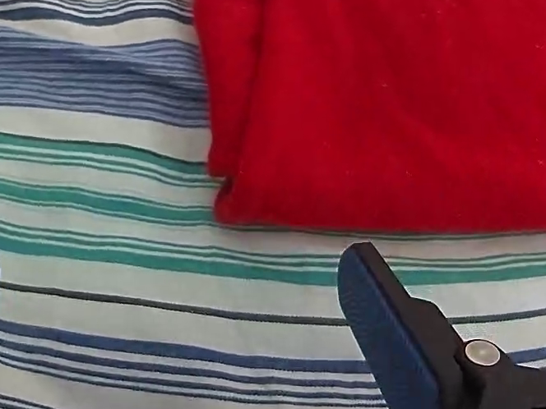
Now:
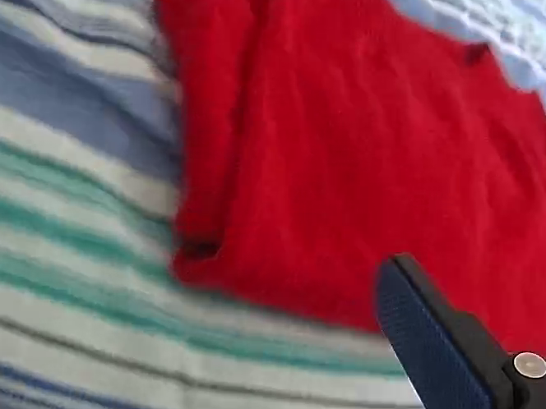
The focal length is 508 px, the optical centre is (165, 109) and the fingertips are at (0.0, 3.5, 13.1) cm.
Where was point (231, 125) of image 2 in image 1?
[251, 52]
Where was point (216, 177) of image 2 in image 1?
[236, 110]
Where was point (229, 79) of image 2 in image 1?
[243, 7]
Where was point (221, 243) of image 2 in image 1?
[236, 176]
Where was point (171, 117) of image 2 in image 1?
[200, 64]
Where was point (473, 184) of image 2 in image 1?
out of view
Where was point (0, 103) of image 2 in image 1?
[35, 106]
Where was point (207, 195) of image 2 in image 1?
[228, 130]
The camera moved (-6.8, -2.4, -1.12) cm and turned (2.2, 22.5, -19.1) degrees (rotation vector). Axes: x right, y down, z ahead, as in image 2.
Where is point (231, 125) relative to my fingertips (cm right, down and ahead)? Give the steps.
Same point in image 1: (251, 52)
Lens distortion: small
Corrected for the turn = (251, 52) rotated by (-2.2, -22.5, 19.1) degrees = (63, 69)
Parallax in x = 63 - 231 = -168 px
Pixels from centre = 63 - 165 = -102 px
Depth = (focal length * move right - pixels from centre * move ahead) / parallax = (508 * (-6.8) - (-102) * (-1.12)) / (-168) = (-3454.4 - 114.24) / (-168) = -3568.64 / (-168) = 21.2 cm
Right of the camera = (x - centre x) * depth / focal length = (231 - 165) * 21.2 / 508 = 2.8 cm
Down from the camera = (y - centre y) * depth / focal length = (125 - 109) * 21.2 / 508 = 0.7 cm
From the fingertips = (right, down, depth) - fingertips = (2.8, 0.7, 21.2) - (0.0, 3.5, 13.1) = (2.8, -2.8, 8.1) cm
Would the fingertips close on that exact spot? no
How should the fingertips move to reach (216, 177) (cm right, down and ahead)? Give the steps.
Same point in image 1: (236, 110)
Lens distortion: small
Corrected for the turn = (236, 110) rotated by (-2.2, -22.5, 19.1) degrees = (29, 119)
Parallax in x = 29 - 216 = -187 px
Pixels from centre = 29 - 165 = -136 px
Depth = (focal length * move right - pixels from centre * move ahead) / parallax = (508 * (-6.8) - (-136) * (-1.12)) / (-187) = (-3454.4 - 152.32) / (-187) = -3606.72 / (-187) = 19.3 cm
Right of the camera = (x - centre x) * depth / focal length = (216 - 165) * 19.3 / 508 = 1.9 cm
Down from the camera = (y - centre y) * depth / focal length = (177 - 109) * 19.3 / 508 = 2.6 cm
From the fingertips = (right, down, depth) - fingertips = (1.9, 2.6, 19.3) - (0.0, 3.5, 13.1) = (1.9, -0.9, 6.2) cm
Would the fingertips close on that exact spot? no
